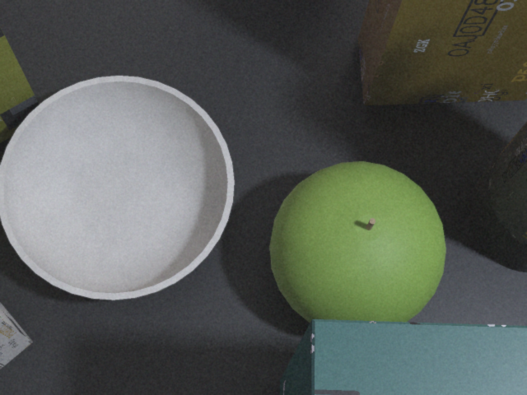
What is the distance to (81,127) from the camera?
0.461m

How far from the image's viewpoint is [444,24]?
0.400 metres

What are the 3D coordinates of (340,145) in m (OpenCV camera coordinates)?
(0.040, -0.027, 0.477)

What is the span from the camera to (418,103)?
19.08 inches

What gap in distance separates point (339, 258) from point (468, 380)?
12.2 centimetres

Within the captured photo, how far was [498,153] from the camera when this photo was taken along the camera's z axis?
0.479 m

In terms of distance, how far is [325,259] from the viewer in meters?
0.388

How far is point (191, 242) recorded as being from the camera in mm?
446

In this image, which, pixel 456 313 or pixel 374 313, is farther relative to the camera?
pixel 456 313

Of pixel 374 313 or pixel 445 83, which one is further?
pixel 445 83

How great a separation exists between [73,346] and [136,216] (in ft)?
0.230

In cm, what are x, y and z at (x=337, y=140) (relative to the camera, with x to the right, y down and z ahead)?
(3.8, -3.0, 47.8)

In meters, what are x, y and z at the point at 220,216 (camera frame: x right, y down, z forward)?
(-0.021, 0.009, 0.436)

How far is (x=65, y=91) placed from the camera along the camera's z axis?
44.3cm

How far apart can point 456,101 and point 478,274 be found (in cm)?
9.3

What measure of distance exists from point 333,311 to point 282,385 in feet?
0.166

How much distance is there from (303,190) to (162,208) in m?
0.086

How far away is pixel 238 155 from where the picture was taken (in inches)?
18.64

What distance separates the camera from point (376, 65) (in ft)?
1.449

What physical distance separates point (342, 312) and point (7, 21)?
0.244m

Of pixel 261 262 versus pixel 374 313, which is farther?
pixel 261 262
